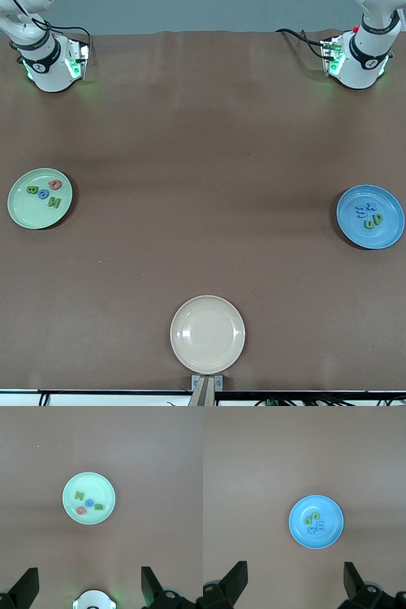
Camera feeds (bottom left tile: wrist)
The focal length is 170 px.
(1) What distance is the green plate at (91,483) from the camera at? No need to be exact.
Solution: The depth is 666 millimeters.
(2) How far is it from the green plate at (91,483) over to the spot at (61,536)? No need to be exact.
Solution: Approximately 250 millimeters.
(3) Find out if the spot at (63,447) is farther than 1000 millimeters from the camera
Solution: Nope
(4) Say whether the spot at (61,536) is located less than 1000 millimeters from the camera that shot this.
Solution: Yep
